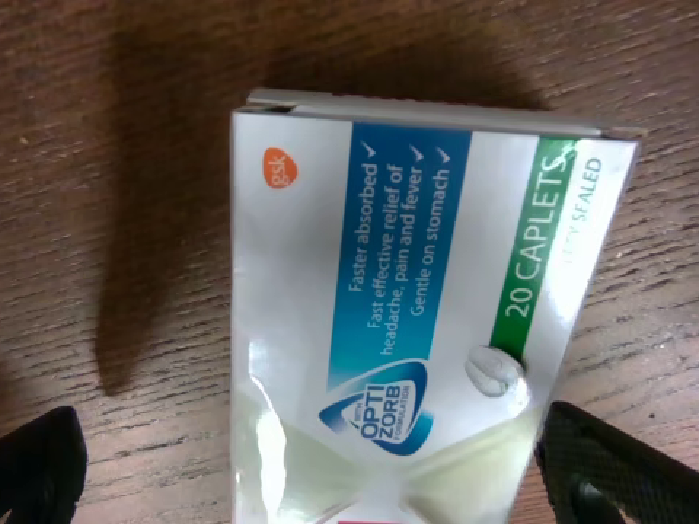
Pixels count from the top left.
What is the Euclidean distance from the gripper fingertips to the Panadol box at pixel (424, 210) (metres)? 0.055
